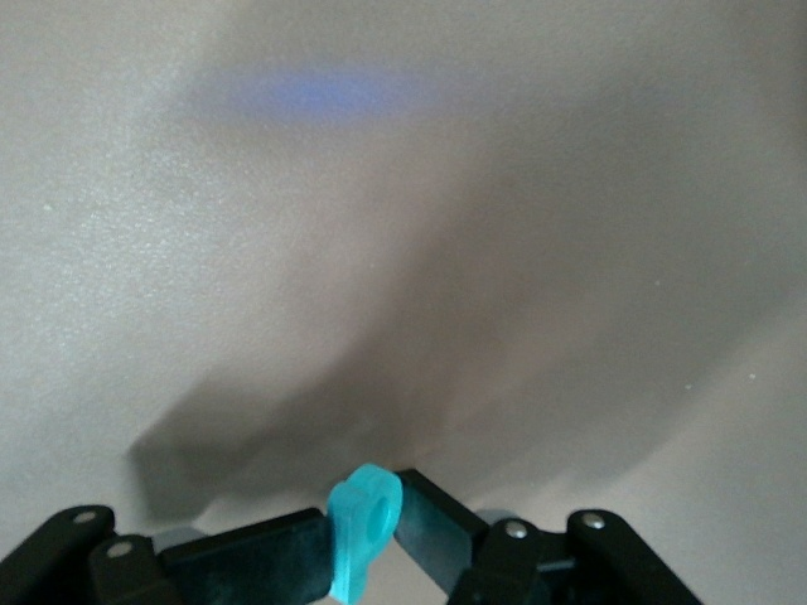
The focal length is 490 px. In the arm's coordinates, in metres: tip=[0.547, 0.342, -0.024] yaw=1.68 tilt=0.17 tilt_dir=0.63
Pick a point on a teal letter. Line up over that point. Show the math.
Teal letter: pixel (362, 522)
Spot straight below the gripper: (374, 482)
Offset right in the picture ≈ -0.003 m
Offset up in the picture ≈ 0.015 m, ignoring height (the point only appears below the landing spot because of the viewpoint)
Picture right, in the arm's axes = (cos(yaw), sin(yaw)) = (cos(1.68), sin(1.68)) = (-0.109, 0.994)
Picture up, in the arm's axes = (-sin(yaw), cos(yaw)) = (-0.994, -0.109)
Move = offset right * picture right + offset up * picture up = -0.003 * (-0.109, 0.994) + 0.015 * (-0.994, -0.109) = (-0.015, -0.005) m
New position = tip + move = (0.547, 0.342) + (-0.015, -0.005) = (0.532, 0.337) m
Length of the move = sqrt((-0.015)^2 + (-0.005)^2) = 0.016 m
Already lined up (within 0.02 m)? 0.016 < 0.02, so yes
